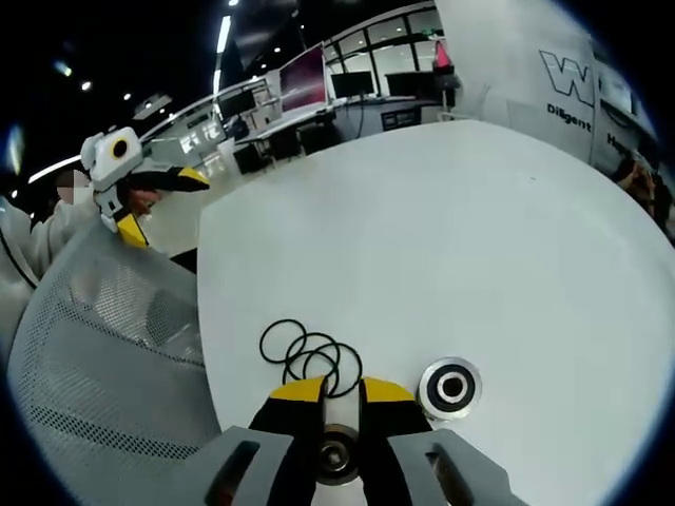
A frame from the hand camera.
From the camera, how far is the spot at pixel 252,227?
Depth: 327 millimeters.

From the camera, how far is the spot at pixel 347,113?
Depth: 1856 millimeters.

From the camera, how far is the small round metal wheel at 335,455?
Depth: 93 millimeters.

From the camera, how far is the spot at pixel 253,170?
Depth: 3378 millimeters.

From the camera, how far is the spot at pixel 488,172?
Depth: 323 millimeters.

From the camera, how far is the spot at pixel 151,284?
Depth: 208 millimeters.

